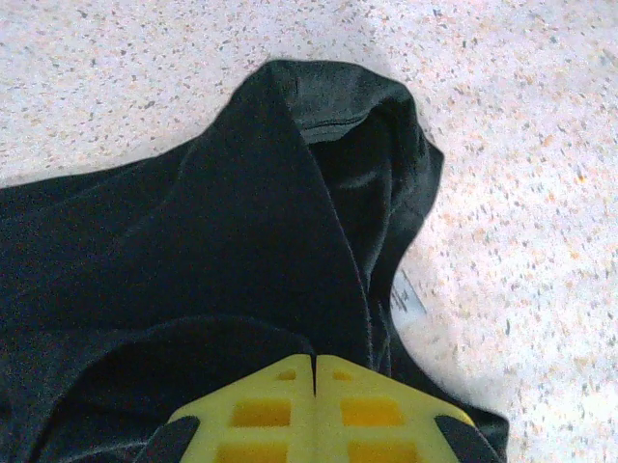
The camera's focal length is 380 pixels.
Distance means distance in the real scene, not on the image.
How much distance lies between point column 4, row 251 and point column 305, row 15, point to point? 23.2 cm
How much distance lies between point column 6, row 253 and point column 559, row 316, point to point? 33.0 cm
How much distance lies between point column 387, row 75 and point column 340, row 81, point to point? 3.3 cm
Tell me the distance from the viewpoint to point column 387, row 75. 22.7 cm
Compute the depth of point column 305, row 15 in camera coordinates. 23.1 cm
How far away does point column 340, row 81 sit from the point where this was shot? 21.5 cm
